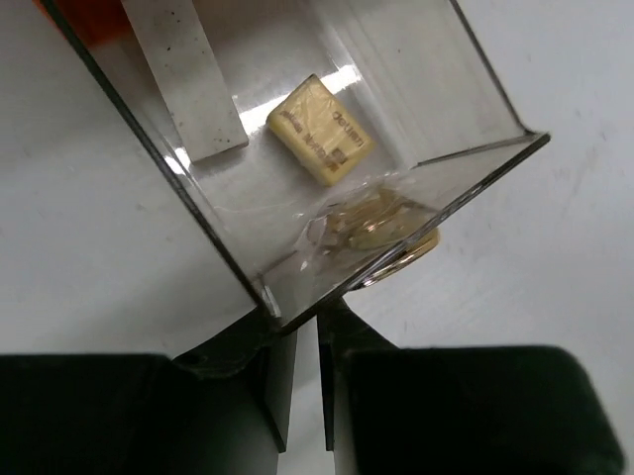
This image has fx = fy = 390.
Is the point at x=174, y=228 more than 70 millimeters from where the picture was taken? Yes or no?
Yes
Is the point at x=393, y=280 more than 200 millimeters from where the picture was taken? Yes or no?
No
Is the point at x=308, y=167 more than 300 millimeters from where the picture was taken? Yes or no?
No
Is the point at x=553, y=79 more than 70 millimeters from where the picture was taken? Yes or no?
Yes
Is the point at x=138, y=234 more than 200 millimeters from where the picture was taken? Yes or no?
No
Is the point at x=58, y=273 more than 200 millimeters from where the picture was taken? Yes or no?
No
